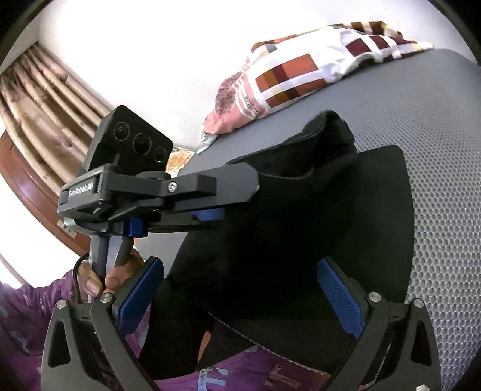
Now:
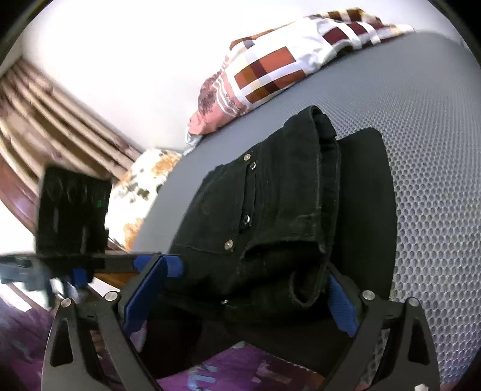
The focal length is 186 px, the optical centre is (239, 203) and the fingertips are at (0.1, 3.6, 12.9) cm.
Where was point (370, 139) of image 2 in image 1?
[392, 155]
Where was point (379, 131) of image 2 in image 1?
[401, 148]
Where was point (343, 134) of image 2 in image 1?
[365, 148]
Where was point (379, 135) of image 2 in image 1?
[400, 152]
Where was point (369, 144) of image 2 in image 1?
[390, 159]
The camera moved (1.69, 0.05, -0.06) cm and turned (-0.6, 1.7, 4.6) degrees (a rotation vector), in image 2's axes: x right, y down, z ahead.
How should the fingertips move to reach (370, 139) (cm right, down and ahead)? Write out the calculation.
In image 1: (392, 155)
Lens distortion: too large to triangulate
Depth by eye ≈ 13.4 cm
Right of the camera ≈ 12.3 cm
Down from the camera ≈ -6.0 cm
Offset = (right, down, depth) − fingertips = (12.3, -6.0, 13.4) − (0.1, 3.6, 12.9) = (12.2, -9.6, 0.5) cm
Between the fingers? no
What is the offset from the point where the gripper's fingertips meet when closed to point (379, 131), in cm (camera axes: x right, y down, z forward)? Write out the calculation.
In image 1: (401, 148)
Lens distortion: too large to triangulate
Depth by eye ≈ 14.1 cm
Right of the camera ≈ 14.6 cm
Down from the camera ≈ -7.5 cm
Offset = (right, down, depth) − fingertips = (14.6, -7.5, 14.1) − (0.1, 3.6, 12.9) = (14.5, -11.1, 1.2) cm
Between the fingers? no
